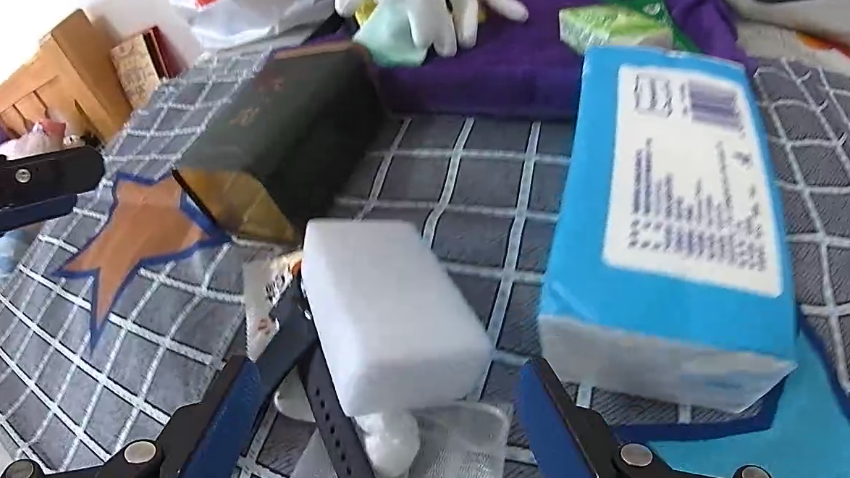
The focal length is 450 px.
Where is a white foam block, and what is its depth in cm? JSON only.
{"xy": [405, 342], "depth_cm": 13.8}
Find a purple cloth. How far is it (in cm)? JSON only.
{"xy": [521, 70], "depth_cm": 23.1}
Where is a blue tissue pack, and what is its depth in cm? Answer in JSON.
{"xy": [666, 296], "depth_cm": 11.2}
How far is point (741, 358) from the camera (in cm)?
9.7
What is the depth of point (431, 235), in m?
0.222
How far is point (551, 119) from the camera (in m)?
0.247
